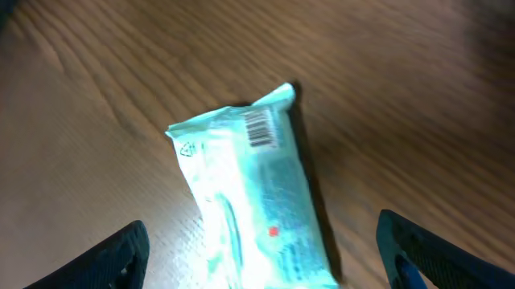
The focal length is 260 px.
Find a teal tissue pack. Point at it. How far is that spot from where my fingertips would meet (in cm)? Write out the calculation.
Where the fingertips would meet: at (254, 239), depth ~ 9.5 cm
Teal tissue pack: at (235, 145), depth ~ 14.2 cm
Ahead = object depth - fingertip depth = 14.2 - 9.5 = 4.7 cm
Right of the fingertips ~ -1.1 cm
Down from the fingertips ~ -3.4 cm
Straight-line distance = sqrt(ahead**2 + right**2 + down**2) = sqrt(4.7**2 + (-1.1)**2 + (-3.4)**2) = 5.9 cm
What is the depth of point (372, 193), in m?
0.152
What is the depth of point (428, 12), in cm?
15.0
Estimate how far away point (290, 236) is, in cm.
13.8
